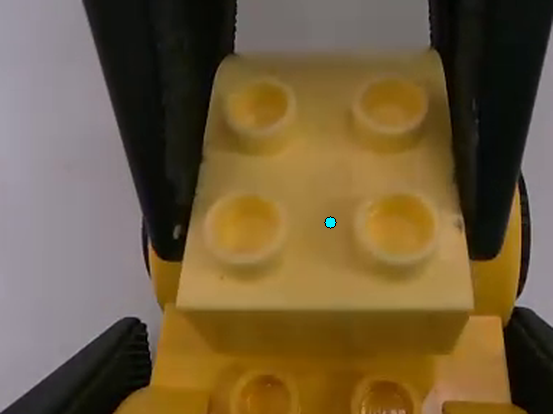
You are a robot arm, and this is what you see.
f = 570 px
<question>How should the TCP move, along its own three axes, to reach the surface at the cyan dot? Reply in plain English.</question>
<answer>The move is 0.1 centimeters right, 3.2 centimeters up and 1.0 centimeters back.</answer>
